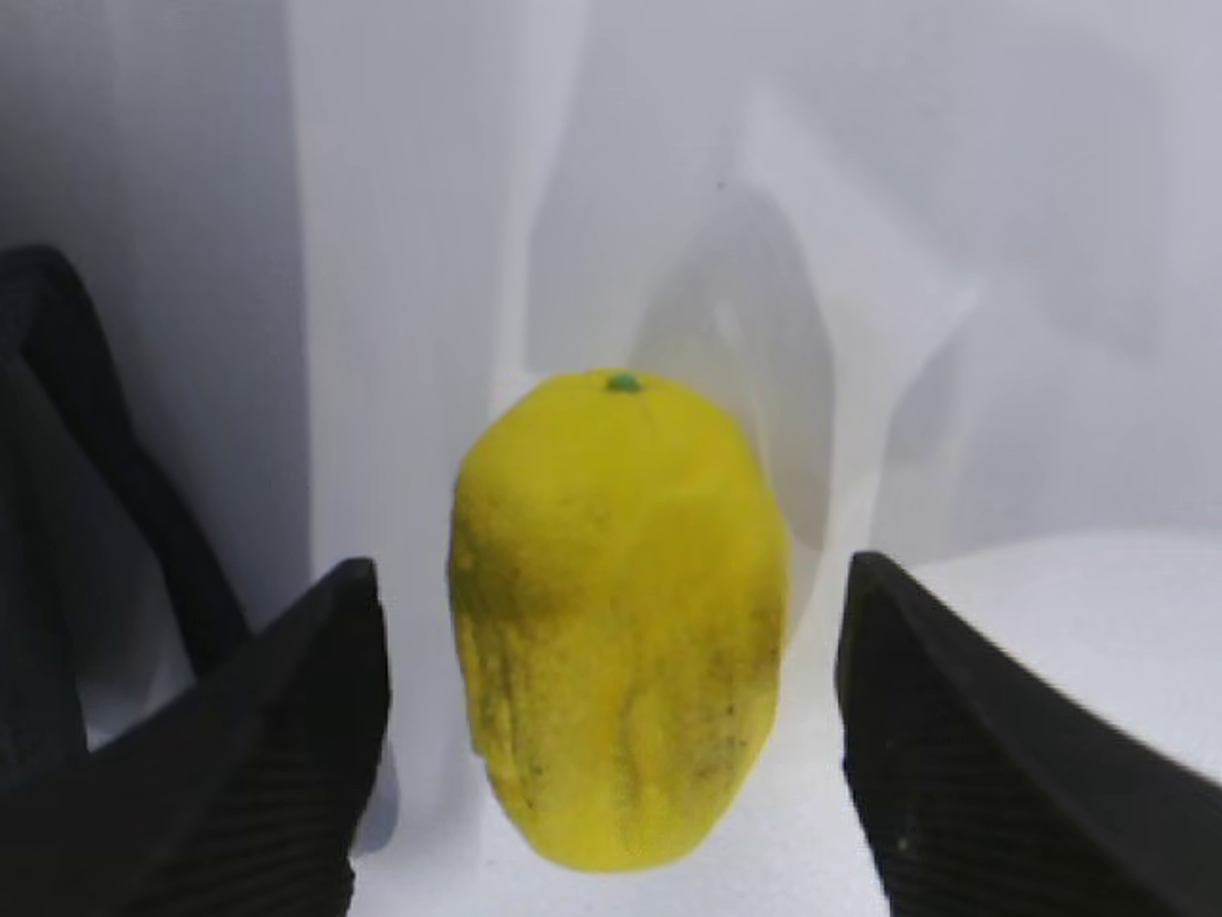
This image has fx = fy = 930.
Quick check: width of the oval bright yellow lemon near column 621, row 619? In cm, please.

4.6

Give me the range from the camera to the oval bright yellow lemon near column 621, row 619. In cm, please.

11.7

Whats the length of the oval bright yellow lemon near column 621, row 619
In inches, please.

2.7

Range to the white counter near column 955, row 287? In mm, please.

123

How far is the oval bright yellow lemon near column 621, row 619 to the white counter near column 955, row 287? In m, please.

0.061

